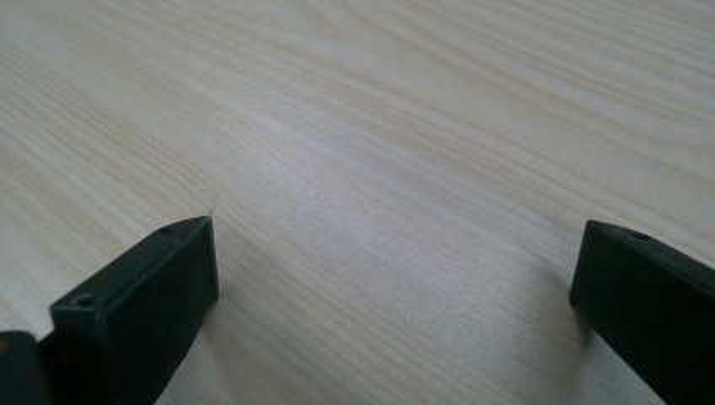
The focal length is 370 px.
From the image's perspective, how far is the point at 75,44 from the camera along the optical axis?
0.141 metres

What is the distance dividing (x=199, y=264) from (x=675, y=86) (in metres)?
0.165

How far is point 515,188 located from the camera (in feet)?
0.367

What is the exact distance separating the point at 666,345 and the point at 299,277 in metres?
0.078

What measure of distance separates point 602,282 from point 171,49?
157 mm

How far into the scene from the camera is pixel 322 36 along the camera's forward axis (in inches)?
5.65

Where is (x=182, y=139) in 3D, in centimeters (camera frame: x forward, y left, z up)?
(12.1, 5.7, 2.1)

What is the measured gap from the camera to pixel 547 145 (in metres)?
0.119

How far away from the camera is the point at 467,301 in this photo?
0.097 m

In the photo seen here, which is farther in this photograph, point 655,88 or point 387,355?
point 655,88

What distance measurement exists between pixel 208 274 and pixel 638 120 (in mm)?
142

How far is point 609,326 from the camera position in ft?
0.241

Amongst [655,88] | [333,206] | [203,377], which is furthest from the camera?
[655,88]

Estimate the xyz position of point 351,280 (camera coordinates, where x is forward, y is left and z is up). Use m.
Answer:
(0.099, 0.001, -0.021)

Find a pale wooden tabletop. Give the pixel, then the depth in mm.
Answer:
[380,127], 123 mm

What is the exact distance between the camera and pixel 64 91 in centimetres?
13.0

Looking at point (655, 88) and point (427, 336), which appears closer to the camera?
point (427, 336)

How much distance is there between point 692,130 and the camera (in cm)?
12.1
